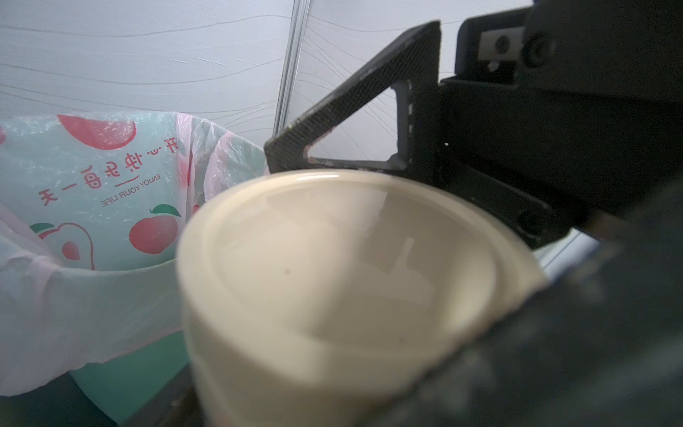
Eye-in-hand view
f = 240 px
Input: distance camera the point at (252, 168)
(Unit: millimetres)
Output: 302
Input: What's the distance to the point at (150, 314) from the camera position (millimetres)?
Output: 149
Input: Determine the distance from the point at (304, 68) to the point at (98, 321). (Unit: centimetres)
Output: 83.0
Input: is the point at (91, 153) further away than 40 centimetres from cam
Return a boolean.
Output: False
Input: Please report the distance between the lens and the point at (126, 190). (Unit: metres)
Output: 0.275
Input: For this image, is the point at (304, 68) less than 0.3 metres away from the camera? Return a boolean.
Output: False
